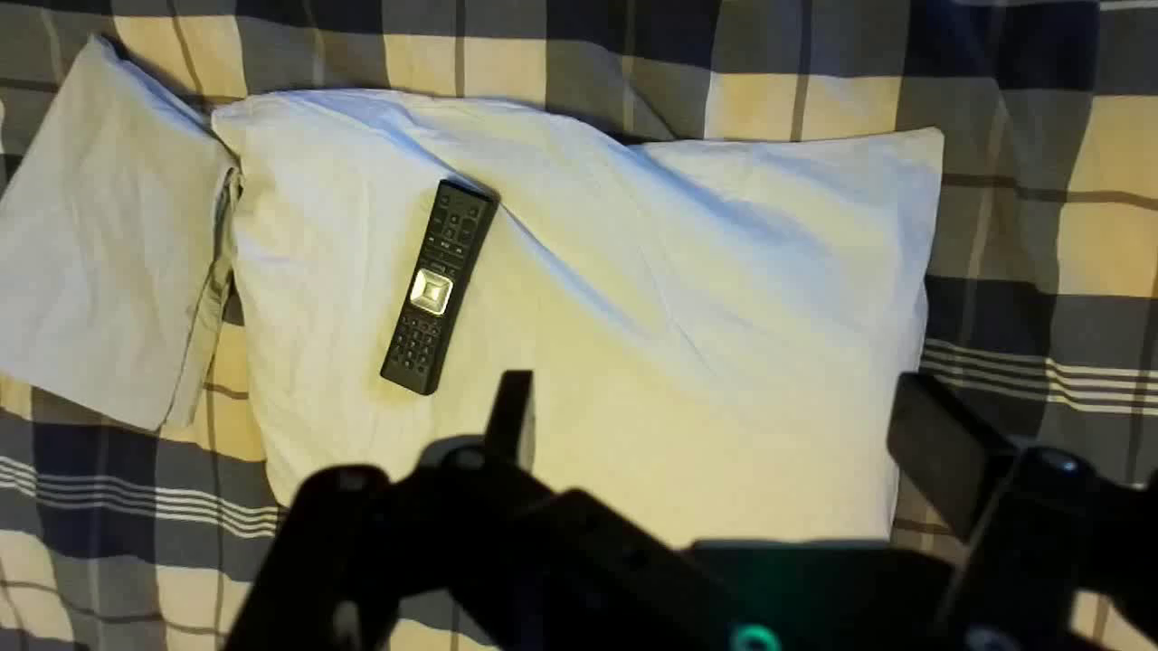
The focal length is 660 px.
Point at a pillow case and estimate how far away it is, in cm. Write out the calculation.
Location: (99, 235)
Opposite edges: (77, 404), (152, 77)
Apparent size = √((152 - 77)² + (404 - 77)²) = 335 px
Physical size ≈ 37.8 cm
Depth = focal length · physical size / apparent size = 660 · 37.8 / 335 = 74.5 cm
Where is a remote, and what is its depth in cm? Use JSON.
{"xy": [438, 289], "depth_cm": 56.4}
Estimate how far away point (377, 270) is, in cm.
59.8
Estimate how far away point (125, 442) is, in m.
0.78
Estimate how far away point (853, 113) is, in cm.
52.2
